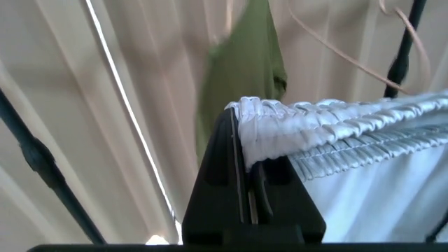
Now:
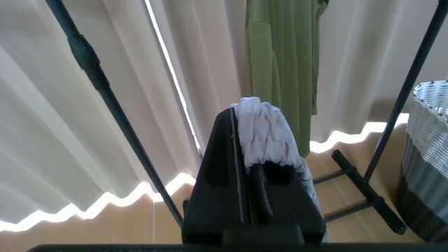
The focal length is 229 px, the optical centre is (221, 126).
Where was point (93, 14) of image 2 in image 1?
[62, 96]
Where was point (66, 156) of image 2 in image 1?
[24, 229]
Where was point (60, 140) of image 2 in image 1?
[19, 213]
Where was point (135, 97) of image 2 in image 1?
[104, 169]
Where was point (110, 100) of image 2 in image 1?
[66, 196]
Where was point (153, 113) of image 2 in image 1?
[123, 182]
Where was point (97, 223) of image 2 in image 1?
out of view
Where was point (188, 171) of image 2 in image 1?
[162, 236]
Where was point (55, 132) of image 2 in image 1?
[14, 206]
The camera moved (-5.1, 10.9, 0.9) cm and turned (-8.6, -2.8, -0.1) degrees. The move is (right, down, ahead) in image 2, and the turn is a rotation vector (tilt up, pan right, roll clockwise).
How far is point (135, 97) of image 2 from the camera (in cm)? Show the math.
Match in image 1: (104, 169)
Lens distortion: small
Corrected for the turn = (104, 169) rotated by (8.6, 2.8, 0.1) degrees = (120, 133)
Disparity in y = 133 − 97 = 36 px
Pixels from centre = 133 − 126 = 7 px
Depth = (focal length × move down − pixels from centre × move ahead) ÷ disparity = (229 × 10.9 − 7 × 0.9) ÷ 36 = (2496.1 − 6.3) ÷ 36 = 2489.8 ÷ 36 = 69.2 cm
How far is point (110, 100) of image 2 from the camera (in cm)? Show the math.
Match in image 1: (66, 196)
Lens distortion: small
Corrected for the turn = (66, 196) rotated by (8.6, 2.8, 0.1) degrees = (86, 158)
Disparity in y = 158 − 100 = 58 px
Pixels from centre = 158 − 126 = 32 px
Depth = (focal length × move down − pixels from centre × move ahead) ÷ disparity = (229 × 10.9 − 32 × 0.9) ÷ 58 = (2496.1 − 28.8) ÷ 58 = 2467.3 ÷ 58 = 42.5 cm
